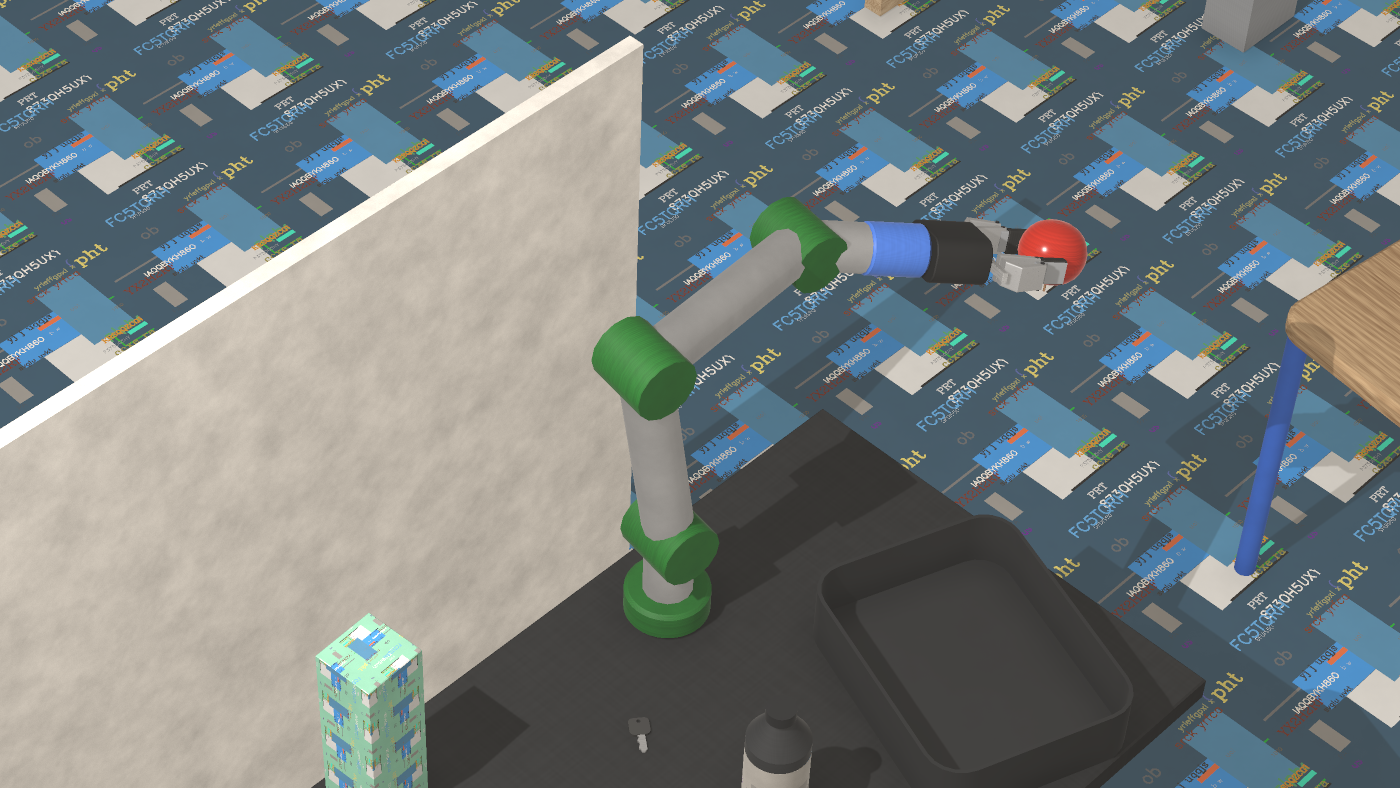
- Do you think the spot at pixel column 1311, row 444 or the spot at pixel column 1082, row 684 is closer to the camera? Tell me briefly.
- That would be the spot at pixel column 1082, row 684.
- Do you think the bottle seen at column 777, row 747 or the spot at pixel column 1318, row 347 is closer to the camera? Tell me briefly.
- That would be the bottle seen at column 777, row 747.
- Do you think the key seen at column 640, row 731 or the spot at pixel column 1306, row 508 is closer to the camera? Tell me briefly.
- That would be the key seen at column 640, row 731.
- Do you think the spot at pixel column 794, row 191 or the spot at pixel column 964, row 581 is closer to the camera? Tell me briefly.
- That would be the spot at pixel column 964, row 581.
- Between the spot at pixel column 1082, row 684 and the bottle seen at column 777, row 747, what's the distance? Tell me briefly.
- approx 0.38 m
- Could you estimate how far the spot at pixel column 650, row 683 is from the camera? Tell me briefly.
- 3.23 m, roughly.
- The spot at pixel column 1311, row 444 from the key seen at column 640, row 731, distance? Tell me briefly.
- About 1.56 m, straight-line.
